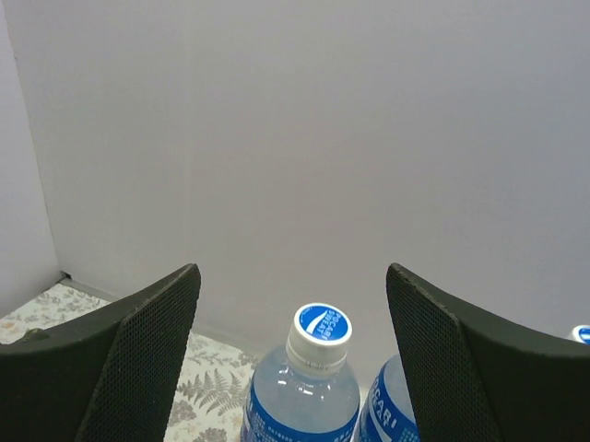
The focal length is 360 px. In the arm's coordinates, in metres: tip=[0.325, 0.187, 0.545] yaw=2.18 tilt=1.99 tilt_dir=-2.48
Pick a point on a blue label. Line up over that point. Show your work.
Blue label: at (324, 322)
Going straight down, the gripper lands at: (275, 398)
Error right in the picture ≈ 0.021 m
Error up in the picture ≈ 0.016 m
Picture right, in the arm's axes = (cos(yaw), sin(yaw)) = (cos(2.18), sin(2.18)) = (-0.572, 0.820)
Picture up, in the arm's axes = (-sin(yaw), cos(yaw)) = (-0.820, -0.572)
Move = error right · picture right + error up · picture up = 0.021 · (-0.572, 0.820) + 0.016 · (-0.820, -0.572) = (-0.025, 0.008) m
New position = tip + move = (0.325, 0.187) + (-0.025, 0.008) = (0.300, 0.195) m
Length of the move = √((-0.025)² + 0.008²) = 0.026 m
Already lined up (within 0.02 m)? 0.026 ≥ 0.02, so no
